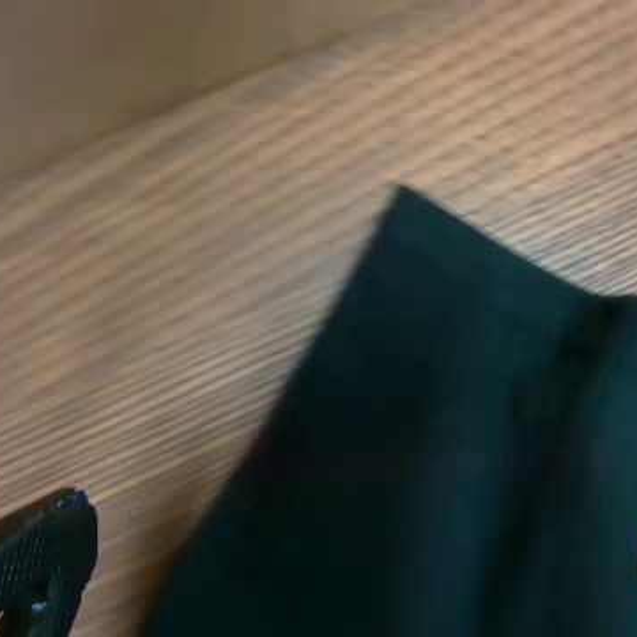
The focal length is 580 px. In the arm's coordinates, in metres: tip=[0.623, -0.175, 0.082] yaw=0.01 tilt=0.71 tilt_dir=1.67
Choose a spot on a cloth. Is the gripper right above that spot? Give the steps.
Cloth: pixel (510, 406)
Where the gripper would land: (389, 498)
Gap right in the image ≈ 0.036 m
Gap up in the image ≈ 0.028 m
Image right, in the arm's axes = (cos(yaw), sin(yaw)) = (cos(0.01), sin(0.01)) = (1.000, 0.010)
Image up, in the arm's axes = (-sin(yaw), cos(yaw)) = (-0.010, 1.000)
Move = gap right * image right + gap up * image up = 0.036 * (1.000, 0.010) + 0.028 * (-0.010, 1.000) = (0.036, 0.028) m
Target = tip + move = (0.623, -0.175) + (0.036, 0.028) = (0.659, -0.147) m
Distance to move = sqrt(0.036^2 + 0.028^2) = 0.046 m
Lined up (within 0.02 m)? 0.046 >= 0.02, so no
